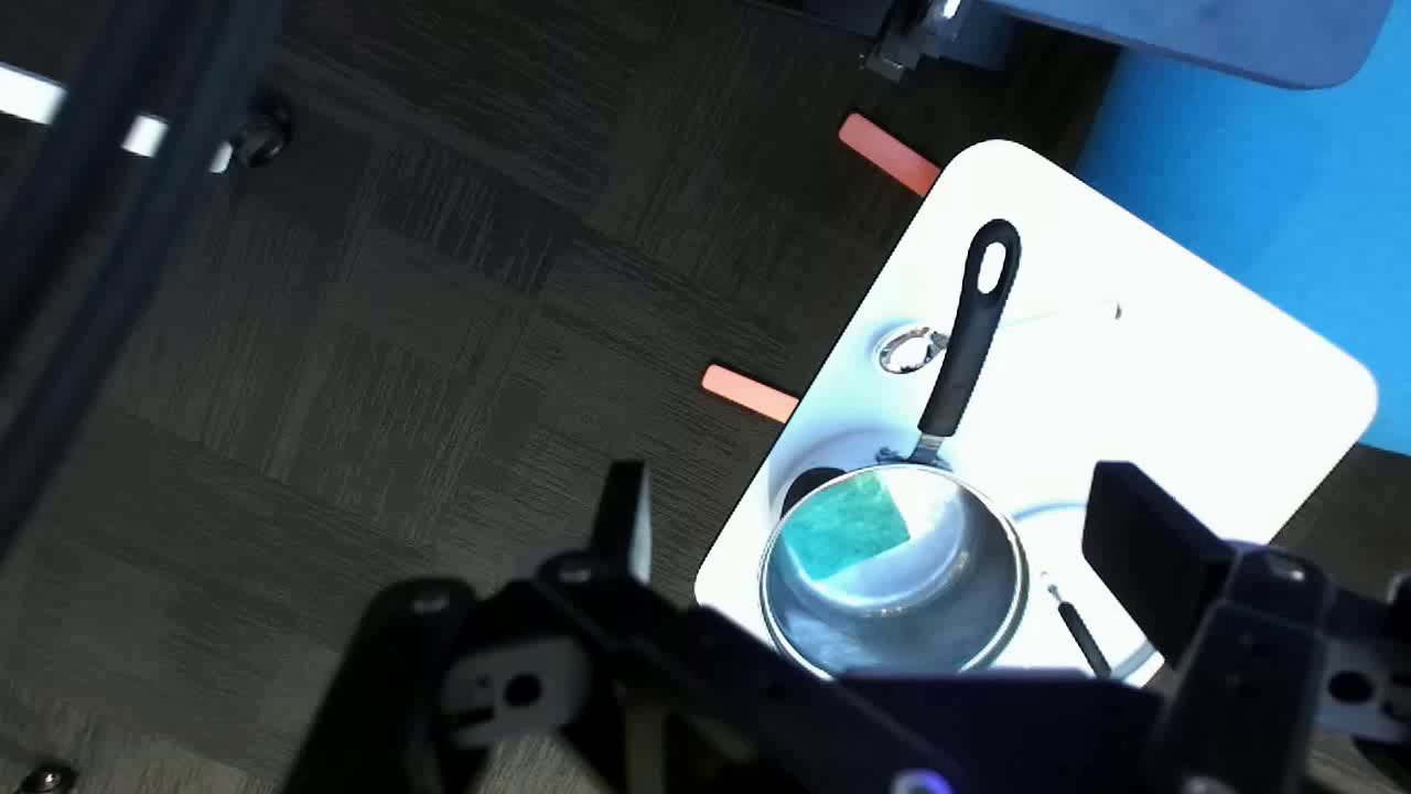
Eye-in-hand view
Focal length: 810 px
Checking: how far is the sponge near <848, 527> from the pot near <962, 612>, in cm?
Around 10.0 cm.

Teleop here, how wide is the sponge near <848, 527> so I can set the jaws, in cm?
8.7 cm wide.

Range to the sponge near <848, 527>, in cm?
That's 60.9 cm.

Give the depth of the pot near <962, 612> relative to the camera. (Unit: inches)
Depth: 23.0 in.

